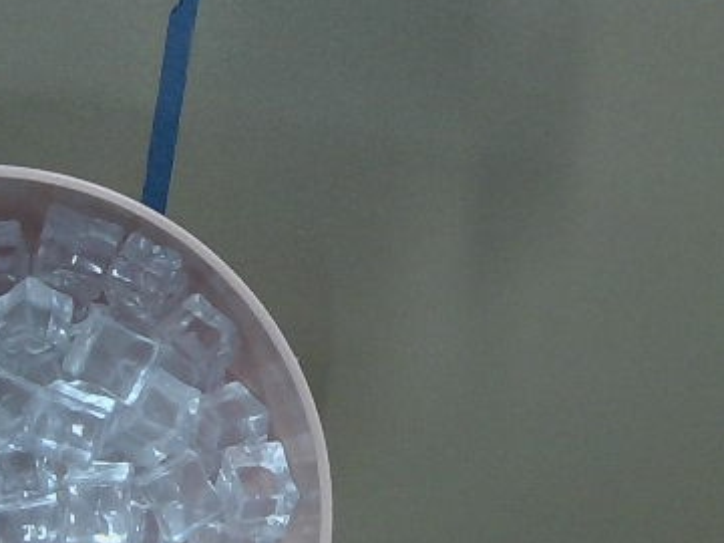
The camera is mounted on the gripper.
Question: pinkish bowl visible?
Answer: Yes

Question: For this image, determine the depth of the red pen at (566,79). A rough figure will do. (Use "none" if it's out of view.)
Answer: none

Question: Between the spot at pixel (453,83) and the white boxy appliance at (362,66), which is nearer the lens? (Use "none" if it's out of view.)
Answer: none

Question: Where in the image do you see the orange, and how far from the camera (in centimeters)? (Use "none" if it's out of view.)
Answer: none

